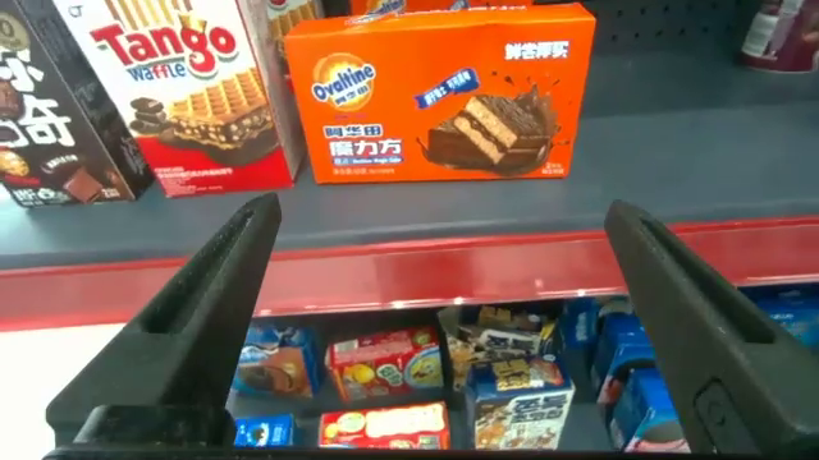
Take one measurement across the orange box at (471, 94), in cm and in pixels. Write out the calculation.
True size ≈ 16.2 cm
Opposite edges: (299, 103), (582, 89)
Size in the image = √((582 - 299)² + (103 - 89)²) = 283 px
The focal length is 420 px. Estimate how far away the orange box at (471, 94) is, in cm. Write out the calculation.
Distance from the camera = focal length × true size / size in the image = 420 × 16.2 / 283 = 24.0 cm
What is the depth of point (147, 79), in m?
0.23
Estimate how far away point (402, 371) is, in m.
0.55
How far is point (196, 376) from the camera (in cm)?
7.8
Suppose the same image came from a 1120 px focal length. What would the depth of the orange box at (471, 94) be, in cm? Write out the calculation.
Distance from the camera = focal length × true size / size in the image = 1120 × 16.2 / 283 = 64.1 cm
